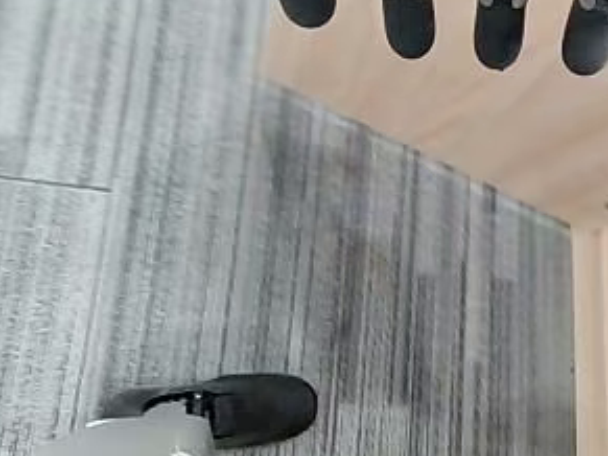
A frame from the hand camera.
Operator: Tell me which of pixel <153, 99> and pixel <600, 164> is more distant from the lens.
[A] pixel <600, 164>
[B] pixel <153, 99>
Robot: [B]
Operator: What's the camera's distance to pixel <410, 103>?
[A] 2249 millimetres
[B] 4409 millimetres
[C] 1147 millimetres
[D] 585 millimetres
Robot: [D]
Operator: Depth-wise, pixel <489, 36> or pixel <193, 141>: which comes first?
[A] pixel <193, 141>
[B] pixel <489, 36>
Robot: [B]
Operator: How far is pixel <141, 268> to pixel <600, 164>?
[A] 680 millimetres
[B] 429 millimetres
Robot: [B]
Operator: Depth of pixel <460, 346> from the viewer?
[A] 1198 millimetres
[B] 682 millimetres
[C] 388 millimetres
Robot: [B]
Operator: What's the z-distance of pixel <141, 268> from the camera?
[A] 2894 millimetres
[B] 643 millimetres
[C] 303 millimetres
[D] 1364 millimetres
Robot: [B]
